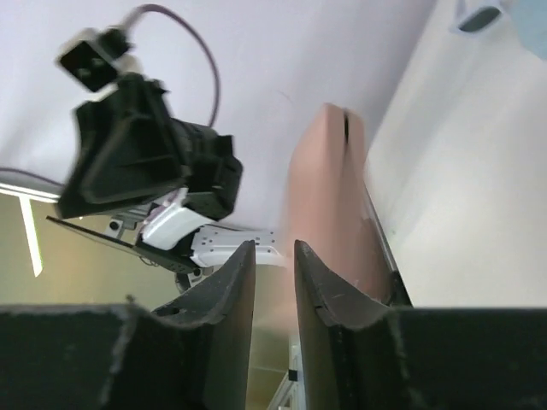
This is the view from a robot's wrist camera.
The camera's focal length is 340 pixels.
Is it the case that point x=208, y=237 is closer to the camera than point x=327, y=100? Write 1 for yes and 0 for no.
1
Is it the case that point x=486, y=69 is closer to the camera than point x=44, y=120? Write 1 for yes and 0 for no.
1
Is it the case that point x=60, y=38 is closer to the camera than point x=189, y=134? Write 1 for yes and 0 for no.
0
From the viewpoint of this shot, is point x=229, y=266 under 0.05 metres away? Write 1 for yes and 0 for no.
0
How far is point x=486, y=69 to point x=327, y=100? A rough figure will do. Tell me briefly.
About 0.35 metres apart.
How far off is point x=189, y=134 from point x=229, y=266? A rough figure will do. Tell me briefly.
Estimated: 0.26 metres.
